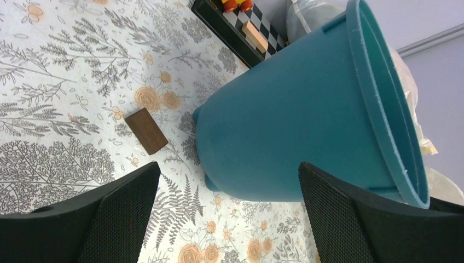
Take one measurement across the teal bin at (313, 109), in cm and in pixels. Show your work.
Actual size ≈ 32.6 cm
Opposite edges: (199, 155), (405, 99)
Apparent size = √((405 − 199)² + (155 − 99)²) = 213 px
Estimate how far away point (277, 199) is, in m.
0.307
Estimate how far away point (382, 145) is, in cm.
18.4
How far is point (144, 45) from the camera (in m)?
0.364
